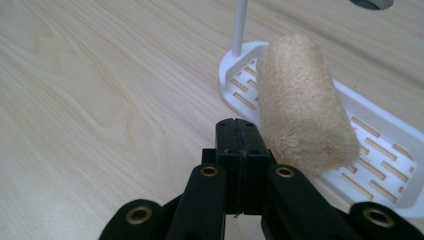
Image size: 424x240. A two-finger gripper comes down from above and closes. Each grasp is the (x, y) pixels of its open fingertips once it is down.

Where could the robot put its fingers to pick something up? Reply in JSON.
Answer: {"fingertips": [[230, 114], [340, 96]]}

